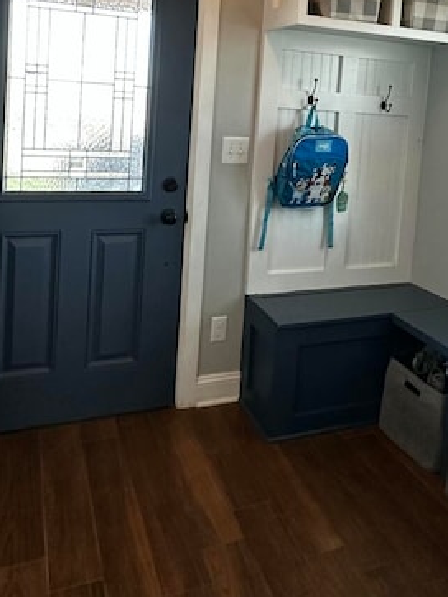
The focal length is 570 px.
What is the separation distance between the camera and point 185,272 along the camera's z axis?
2578 mm

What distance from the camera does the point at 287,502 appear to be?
2.27 meters

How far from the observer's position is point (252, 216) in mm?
2538

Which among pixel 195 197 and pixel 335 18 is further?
pixel 195 197

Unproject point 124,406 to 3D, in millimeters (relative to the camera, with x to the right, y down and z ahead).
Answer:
(-421, 414, 2704)

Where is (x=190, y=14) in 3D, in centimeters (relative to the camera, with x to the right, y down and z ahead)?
(-15, -118, 217)

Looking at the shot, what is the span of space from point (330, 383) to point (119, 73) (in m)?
1.58

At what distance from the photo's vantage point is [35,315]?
2.45 meters

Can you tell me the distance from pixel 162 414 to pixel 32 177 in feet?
3.85

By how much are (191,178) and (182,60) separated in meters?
0.51

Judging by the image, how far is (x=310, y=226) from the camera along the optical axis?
2.65 m

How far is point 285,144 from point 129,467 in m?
1.42

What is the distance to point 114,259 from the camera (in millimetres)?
2470

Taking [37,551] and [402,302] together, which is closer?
[37,551]

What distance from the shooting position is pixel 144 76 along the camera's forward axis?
223cm

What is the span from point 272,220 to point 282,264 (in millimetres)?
220

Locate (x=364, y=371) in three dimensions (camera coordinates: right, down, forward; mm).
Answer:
(623, 282, 2640)

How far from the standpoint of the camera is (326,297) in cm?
270

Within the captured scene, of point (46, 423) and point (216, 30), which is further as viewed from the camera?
point (46, 423)

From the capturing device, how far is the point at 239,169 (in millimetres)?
2489

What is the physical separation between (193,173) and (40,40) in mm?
820
